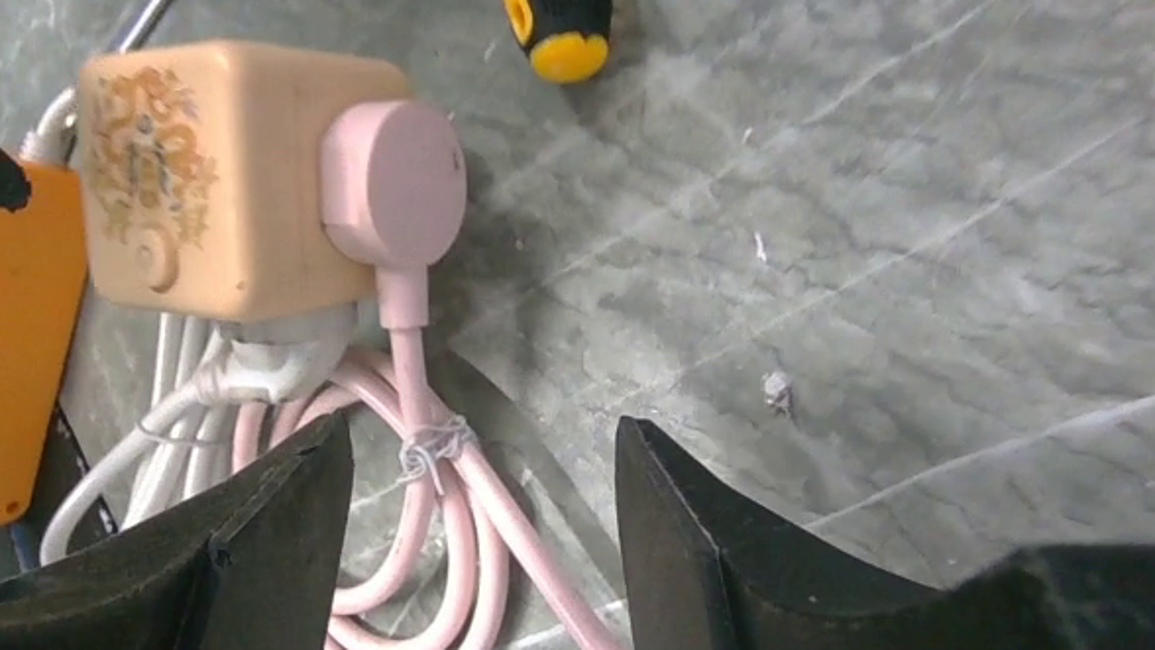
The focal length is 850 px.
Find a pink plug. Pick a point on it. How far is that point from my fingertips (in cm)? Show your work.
Where the fingertips would meet: pixel (485, 437), depth: about 14.9 cm
Pink plug: pixel (395, 171), depth: about 17.8 cm
Ahead = object depth - fingertip depth = 17.8 - 14.9 = 2.9 cm
Right of the fingertips: about -2.0 cm
Down from the fingertips: about -5.2 cm
Total distance = sqrt(ahead^2 + right^2 + down^2) = sqrt(2.9^2 + (-2.0)^2 + (-5.2)^2) = 6.3 cm
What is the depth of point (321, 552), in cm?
12.6
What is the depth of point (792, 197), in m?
0.176
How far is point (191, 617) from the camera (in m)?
0.074
